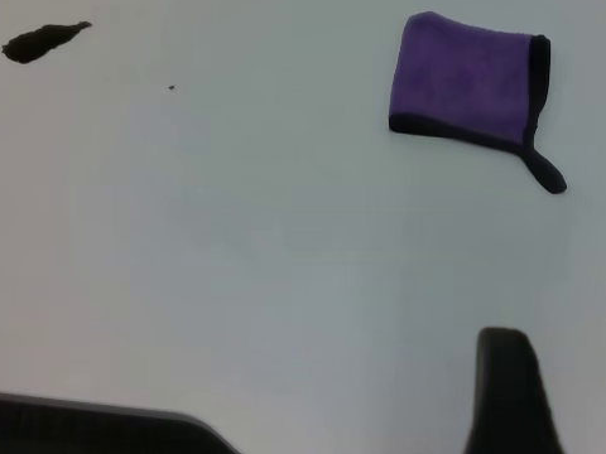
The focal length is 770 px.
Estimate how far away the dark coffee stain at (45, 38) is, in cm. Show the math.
Real span: about 5.9 cm
Edge pixels: (8, 57), (77, 23)
Span in the image = sqrt((77 - 8)^2 + (57 - 23)^2) = 77 px
Distance from the camera = focal length * real span / span in the image = 770 * 5.9 / 77 = 59.0 cm
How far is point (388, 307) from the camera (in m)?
0.50
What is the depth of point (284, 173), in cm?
55.2
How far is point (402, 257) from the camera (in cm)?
51.9
